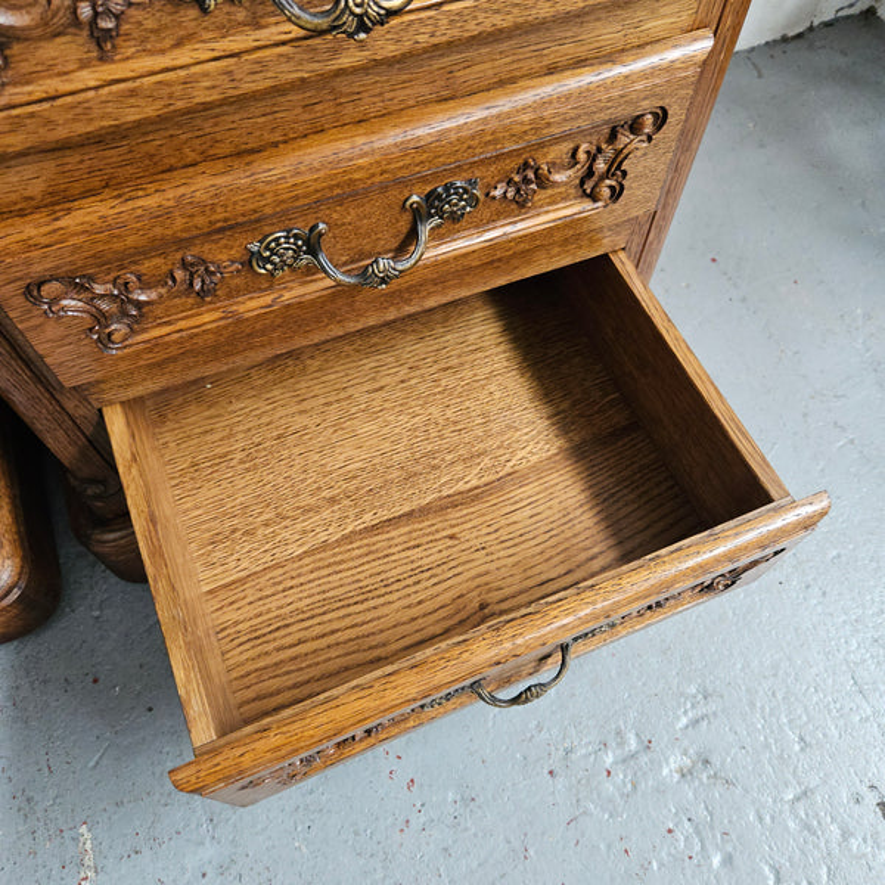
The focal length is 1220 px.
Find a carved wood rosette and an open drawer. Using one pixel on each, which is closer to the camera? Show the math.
Carved wood rosette: at (124, 297), depth ~ 62.3 cm
Open drawer: at (431, 514), depth ~ 78.3 cm
Comparison: 62.3 < 78.3
Answer: carved wood rosette
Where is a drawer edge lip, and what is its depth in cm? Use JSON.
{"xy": [502, 633], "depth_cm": 63.2}
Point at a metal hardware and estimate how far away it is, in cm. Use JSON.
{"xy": [379, 267], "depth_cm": 66.4}
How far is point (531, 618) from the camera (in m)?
0.636
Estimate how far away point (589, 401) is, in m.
0.829
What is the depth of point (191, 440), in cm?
79.5
